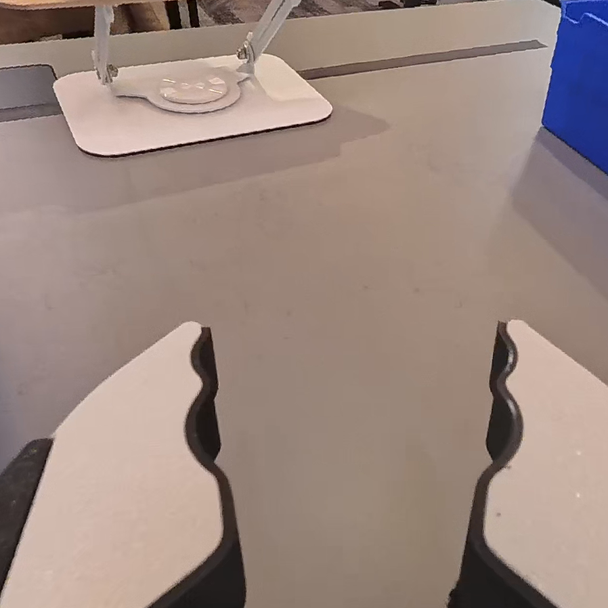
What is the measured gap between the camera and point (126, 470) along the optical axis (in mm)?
84

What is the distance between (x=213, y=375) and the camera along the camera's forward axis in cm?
12.6

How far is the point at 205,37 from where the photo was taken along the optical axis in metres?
0.673

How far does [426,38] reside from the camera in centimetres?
70.1

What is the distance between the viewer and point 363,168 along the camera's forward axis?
463 mm

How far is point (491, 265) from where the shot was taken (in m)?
0.367

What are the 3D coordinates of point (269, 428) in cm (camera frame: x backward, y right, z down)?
(-27.0, -1.5, 6.4)

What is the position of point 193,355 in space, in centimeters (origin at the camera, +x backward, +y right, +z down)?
(-11.3, -2.1, 1.1)

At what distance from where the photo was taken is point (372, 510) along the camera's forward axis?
235 millimetres

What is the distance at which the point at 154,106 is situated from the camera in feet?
1.730

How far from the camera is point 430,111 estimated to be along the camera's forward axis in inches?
21.47
